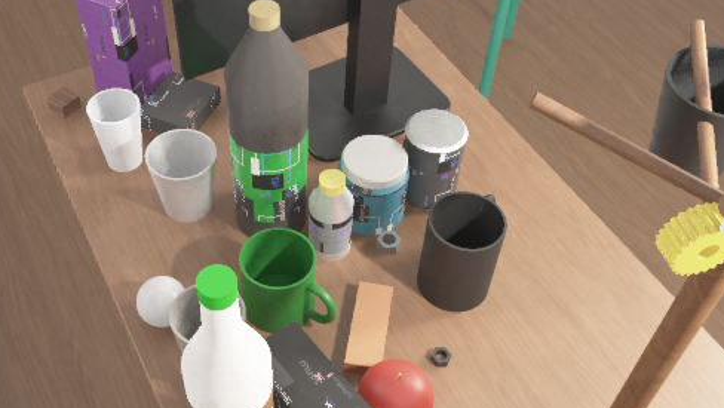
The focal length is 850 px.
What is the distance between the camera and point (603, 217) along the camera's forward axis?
6.573 ft

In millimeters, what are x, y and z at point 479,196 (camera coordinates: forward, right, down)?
(944, 128, -8)

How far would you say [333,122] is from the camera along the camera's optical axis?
1158 millimetres

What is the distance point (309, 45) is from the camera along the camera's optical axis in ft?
4.197

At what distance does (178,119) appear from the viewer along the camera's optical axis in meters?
1.118

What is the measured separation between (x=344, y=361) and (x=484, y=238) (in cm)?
21.8

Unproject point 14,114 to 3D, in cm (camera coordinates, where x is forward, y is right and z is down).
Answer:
(211.8, -89.1, -22.9)

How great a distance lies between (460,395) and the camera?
2.980 ft

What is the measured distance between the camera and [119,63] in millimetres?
1109

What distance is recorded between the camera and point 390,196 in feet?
3.252

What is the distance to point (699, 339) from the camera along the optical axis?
975 mm

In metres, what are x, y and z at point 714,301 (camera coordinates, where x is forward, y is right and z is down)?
(0.569, 0.227, 0.064)

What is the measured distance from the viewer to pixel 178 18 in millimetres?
923
